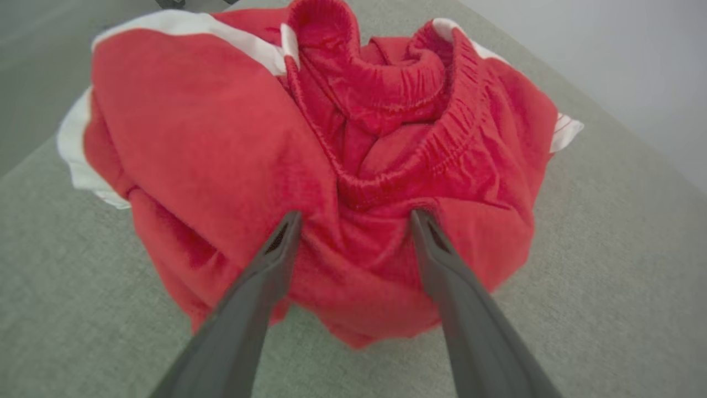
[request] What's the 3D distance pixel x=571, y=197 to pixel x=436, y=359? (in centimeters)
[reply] The actual distance between pixel x=571, y=197 and pixel x=436, y=359 is close to 16.1 centimeters.
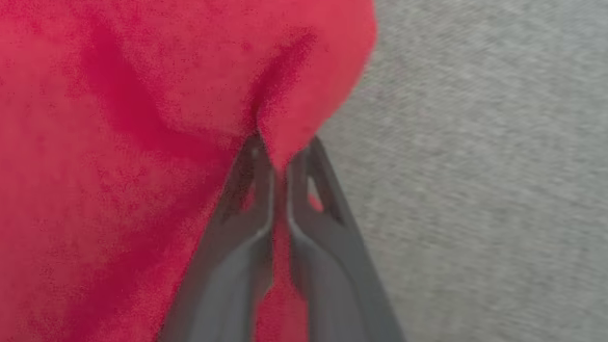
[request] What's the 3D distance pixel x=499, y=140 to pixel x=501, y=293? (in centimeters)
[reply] The actual distance between pixel x=499, y=140 and pixel x=501, y=293 is close to 3.7 centimeters.
